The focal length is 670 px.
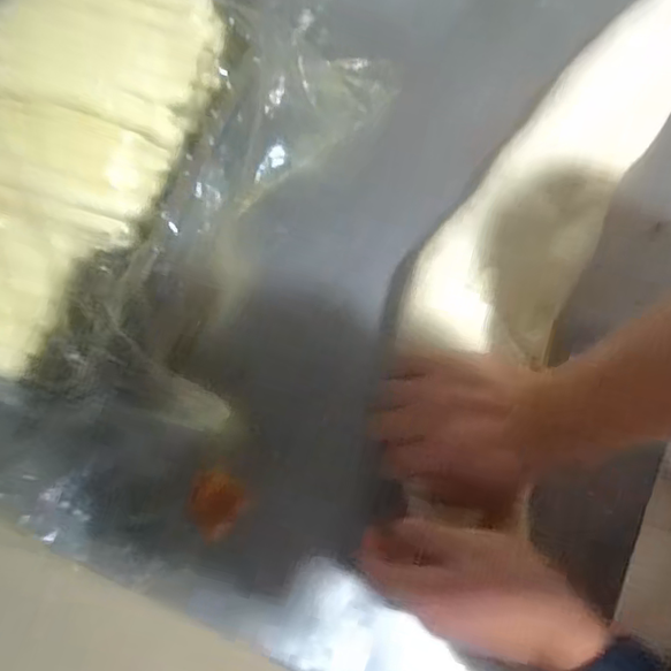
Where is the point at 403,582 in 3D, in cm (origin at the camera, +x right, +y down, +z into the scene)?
(4.4, 15.8, 42.0)

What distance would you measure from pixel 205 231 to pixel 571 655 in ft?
1.360

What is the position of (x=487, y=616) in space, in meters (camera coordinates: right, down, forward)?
(0.090, 0.165, 0.384)

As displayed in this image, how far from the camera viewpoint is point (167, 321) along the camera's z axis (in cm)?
52.2

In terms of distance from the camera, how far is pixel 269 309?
603mm

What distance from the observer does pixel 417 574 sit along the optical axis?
0.418 meters

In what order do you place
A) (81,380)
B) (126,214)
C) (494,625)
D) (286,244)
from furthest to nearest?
(286,244), (126,214), (81,380), (494,625)

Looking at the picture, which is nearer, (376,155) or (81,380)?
(81,380)

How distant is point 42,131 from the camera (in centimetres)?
53.8

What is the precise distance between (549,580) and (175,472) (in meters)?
0.304

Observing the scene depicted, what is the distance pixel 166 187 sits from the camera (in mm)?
553

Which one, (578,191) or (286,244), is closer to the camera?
(578,191)

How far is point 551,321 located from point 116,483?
373mm

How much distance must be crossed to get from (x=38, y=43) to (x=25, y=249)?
16.3 centimetres

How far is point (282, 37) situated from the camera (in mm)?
604

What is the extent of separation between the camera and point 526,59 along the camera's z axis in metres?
0.653

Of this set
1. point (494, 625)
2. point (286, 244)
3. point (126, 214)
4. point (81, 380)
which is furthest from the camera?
point (286, 244)

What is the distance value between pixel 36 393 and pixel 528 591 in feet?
1.167

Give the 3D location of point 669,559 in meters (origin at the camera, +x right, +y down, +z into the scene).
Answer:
(0.620, 0.418, 1.210)

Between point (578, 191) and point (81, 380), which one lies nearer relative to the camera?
point (81, 380)

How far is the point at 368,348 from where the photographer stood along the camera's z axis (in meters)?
0.604

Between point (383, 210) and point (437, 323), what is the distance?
0.164 meters

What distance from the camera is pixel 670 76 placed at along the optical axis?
1.986 ft
